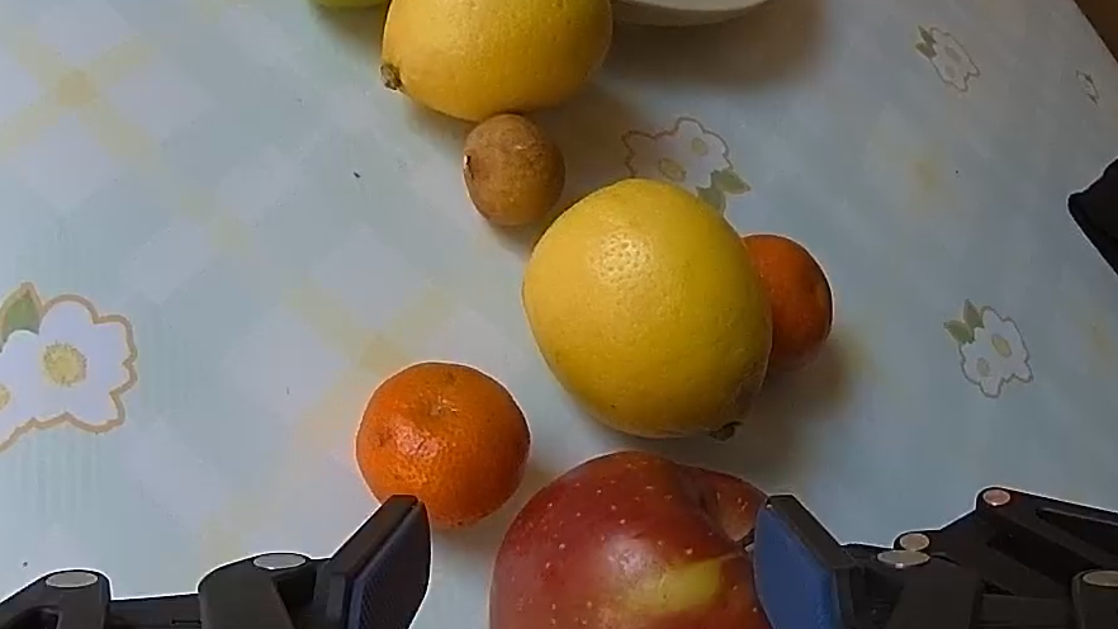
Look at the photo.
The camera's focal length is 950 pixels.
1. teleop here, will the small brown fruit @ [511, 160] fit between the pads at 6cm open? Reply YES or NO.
YES.
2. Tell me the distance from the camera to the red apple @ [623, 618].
16.1cm.
